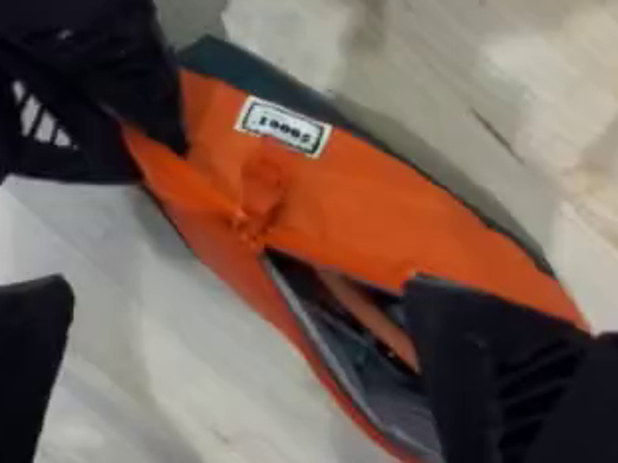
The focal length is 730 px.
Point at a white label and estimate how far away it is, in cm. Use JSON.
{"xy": [267, 118], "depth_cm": 29.5}
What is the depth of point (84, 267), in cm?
37.2
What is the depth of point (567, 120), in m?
0.32
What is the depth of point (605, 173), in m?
0.33
